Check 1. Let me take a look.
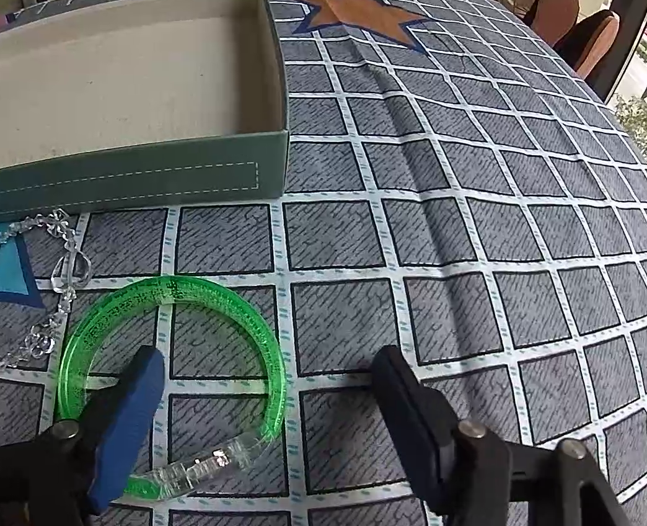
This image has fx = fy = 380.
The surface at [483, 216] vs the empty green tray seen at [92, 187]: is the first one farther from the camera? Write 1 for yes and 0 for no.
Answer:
1
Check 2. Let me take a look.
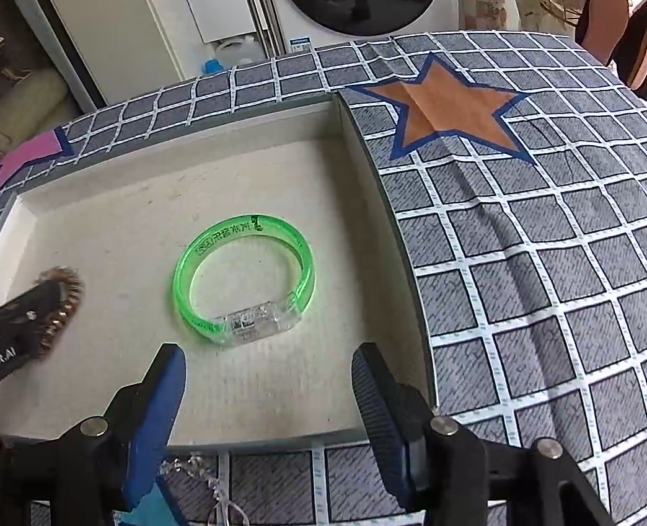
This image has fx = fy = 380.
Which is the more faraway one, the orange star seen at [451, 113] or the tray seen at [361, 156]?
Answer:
orange star
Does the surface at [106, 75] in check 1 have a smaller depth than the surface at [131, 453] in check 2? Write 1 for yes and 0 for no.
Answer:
0
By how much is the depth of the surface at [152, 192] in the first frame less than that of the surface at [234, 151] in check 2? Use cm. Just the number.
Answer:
12.3
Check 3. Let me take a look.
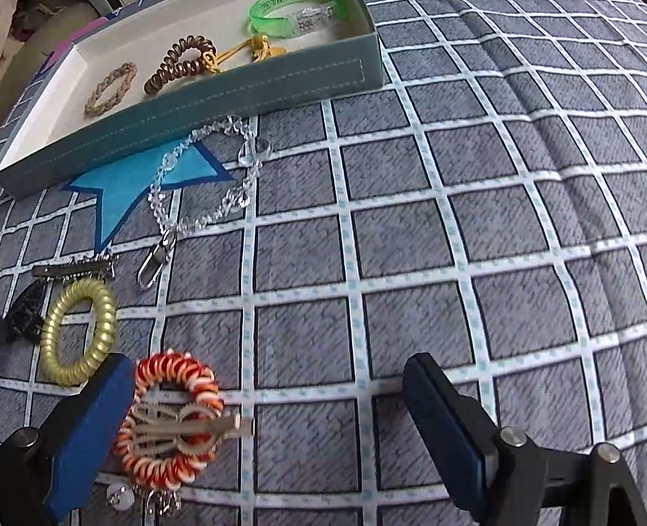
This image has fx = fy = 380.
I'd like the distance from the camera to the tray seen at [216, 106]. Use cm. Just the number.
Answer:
19.5
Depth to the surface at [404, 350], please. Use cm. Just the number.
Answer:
13.2
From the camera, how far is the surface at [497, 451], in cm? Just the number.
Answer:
7.0
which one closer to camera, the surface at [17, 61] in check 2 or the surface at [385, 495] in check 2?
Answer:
surface at [385, 495] in check 2
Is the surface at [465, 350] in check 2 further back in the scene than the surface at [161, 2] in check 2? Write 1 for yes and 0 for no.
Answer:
0
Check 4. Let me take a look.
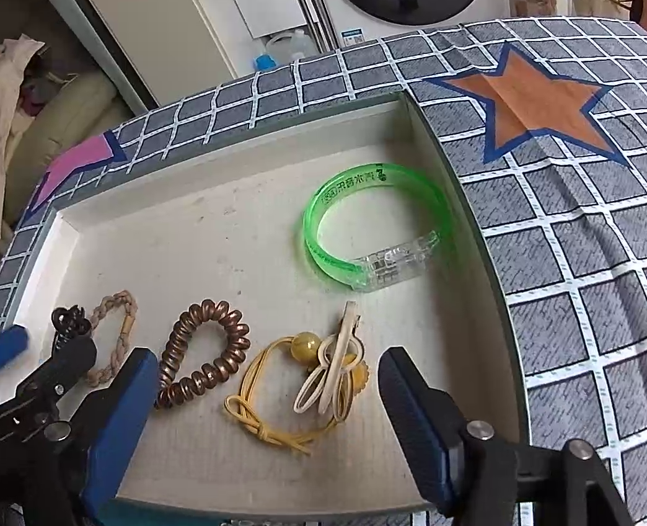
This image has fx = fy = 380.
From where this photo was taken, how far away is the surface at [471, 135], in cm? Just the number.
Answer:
22.4
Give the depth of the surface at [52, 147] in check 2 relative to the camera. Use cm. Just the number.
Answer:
34.7
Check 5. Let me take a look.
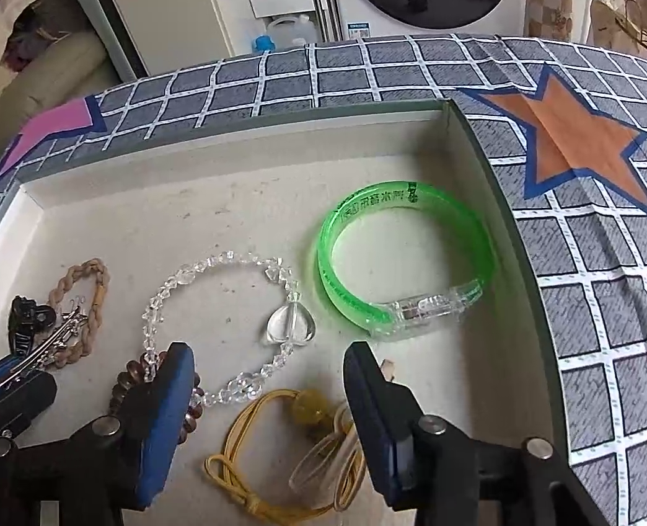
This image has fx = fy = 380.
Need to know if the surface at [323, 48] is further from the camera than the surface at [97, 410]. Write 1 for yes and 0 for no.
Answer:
1
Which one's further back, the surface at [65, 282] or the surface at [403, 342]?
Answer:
surface at [65, 282]
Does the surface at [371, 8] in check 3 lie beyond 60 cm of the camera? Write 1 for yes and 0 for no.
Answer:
0
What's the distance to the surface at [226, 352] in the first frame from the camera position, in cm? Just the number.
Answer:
12.3
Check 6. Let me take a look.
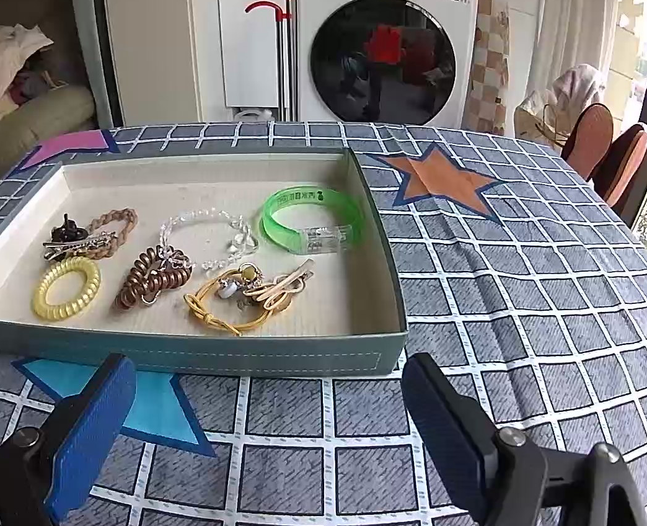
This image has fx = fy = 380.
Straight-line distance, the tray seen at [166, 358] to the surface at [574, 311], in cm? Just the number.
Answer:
27.6
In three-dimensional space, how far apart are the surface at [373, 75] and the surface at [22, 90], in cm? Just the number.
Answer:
112.0
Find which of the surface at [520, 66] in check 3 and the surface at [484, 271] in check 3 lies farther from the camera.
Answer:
surface at [520, 66] in check 3
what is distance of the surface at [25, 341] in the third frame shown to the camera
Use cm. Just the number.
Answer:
16.5
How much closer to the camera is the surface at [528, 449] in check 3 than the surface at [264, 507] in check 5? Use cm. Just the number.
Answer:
4.0
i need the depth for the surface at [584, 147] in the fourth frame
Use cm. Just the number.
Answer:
19.5
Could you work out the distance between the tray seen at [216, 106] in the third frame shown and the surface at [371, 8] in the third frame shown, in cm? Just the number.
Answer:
15.8
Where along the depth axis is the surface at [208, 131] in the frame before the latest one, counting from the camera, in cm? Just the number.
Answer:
19.2
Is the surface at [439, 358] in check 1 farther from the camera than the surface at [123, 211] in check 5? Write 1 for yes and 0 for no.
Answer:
0
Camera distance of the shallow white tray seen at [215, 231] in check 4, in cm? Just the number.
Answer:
23.1
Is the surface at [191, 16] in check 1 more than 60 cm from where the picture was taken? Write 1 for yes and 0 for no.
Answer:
0
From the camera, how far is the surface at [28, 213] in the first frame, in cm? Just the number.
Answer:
13.3
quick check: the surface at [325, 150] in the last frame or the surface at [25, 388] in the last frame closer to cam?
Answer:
surface at [25, 388] in the last frame
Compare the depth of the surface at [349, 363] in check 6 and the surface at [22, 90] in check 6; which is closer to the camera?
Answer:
surface at [349, 363] in check 6
